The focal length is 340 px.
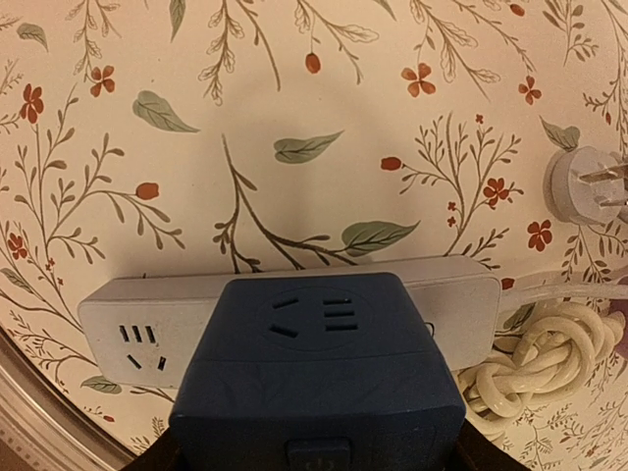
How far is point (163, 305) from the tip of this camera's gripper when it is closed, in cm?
6.7

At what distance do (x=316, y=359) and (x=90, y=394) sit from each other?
183 mm

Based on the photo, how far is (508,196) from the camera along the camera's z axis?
0.432ft

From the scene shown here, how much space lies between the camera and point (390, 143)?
12.5 cm

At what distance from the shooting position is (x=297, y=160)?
12.6 centimetres

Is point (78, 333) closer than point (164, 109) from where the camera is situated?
No

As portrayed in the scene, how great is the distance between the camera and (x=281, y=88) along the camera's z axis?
11.9 cm

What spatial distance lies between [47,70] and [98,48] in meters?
0.032

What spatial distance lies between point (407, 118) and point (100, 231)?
142mm

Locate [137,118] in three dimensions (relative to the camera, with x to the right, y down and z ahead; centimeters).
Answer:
(-7.3, -4.7, 11.9)

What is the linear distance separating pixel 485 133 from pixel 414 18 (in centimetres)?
5.6

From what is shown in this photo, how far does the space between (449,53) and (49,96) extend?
0.588 feet

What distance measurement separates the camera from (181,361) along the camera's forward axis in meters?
0.119

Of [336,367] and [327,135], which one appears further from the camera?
[327,135]

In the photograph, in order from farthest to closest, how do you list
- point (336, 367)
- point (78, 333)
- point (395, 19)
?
point (78, 333)
point (395, 19)
point (336, 367)

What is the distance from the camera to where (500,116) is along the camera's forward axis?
0.400 ft

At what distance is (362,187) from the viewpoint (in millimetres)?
130

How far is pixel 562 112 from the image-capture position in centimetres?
12.1

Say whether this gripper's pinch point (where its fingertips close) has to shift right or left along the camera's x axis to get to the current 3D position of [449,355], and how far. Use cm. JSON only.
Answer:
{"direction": "right", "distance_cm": 5.4}

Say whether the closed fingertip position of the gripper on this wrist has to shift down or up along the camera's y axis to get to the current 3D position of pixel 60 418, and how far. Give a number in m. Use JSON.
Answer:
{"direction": "down", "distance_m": 0.085}

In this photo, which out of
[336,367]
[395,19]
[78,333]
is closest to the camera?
[336,367]

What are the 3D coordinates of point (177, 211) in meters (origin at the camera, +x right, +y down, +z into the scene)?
(-0.057, -0.009, 0.130)

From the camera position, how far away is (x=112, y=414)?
0.164m

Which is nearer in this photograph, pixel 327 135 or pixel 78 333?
pixel 327 135

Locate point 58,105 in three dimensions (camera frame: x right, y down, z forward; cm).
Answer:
(-11.8, -5.9, 11.5)

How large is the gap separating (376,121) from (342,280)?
0.206 feet

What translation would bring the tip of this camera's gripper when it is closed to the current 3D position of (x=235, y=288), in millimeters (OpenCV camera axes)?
(-26, -36, 6)
